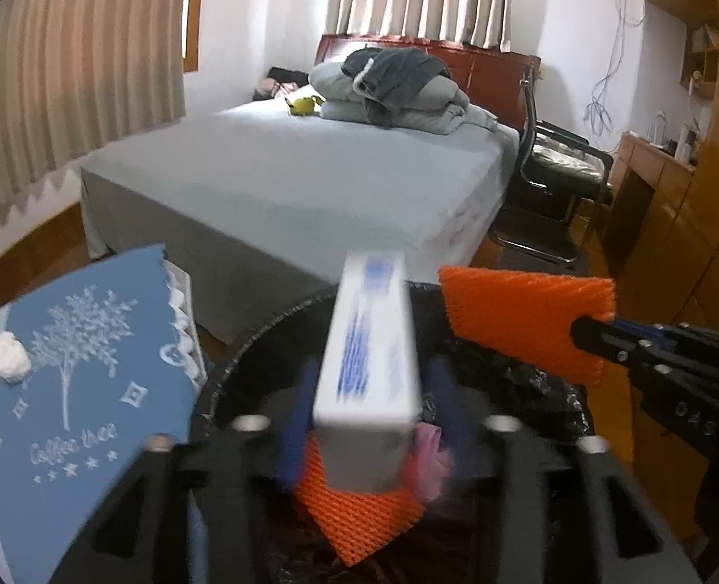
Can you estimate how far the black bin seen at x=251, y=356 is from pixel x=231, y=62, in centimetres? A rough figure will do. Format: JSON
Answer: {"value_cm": 285}
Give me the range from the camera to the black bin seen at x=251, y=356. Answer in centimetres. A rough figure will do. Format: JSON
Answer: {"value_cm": 27}
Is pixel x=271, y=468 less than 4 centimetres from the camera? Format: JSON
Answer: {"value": false}
